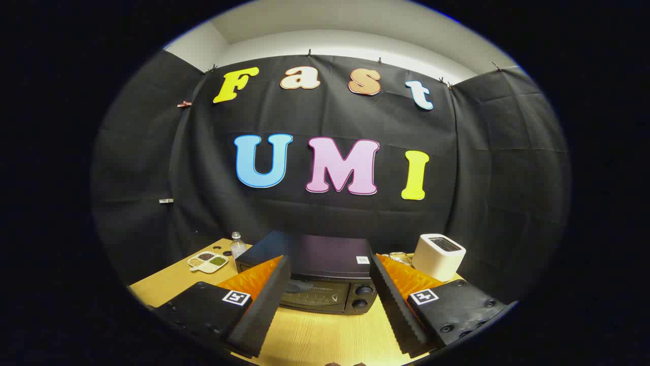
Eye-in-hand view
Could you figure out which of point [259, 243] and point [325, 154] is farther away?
point [325, 154]
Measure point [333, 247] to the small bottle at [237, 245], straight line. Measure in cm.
31.3 cm
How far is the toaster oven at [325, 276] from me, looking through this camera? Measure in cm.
28.9 cm
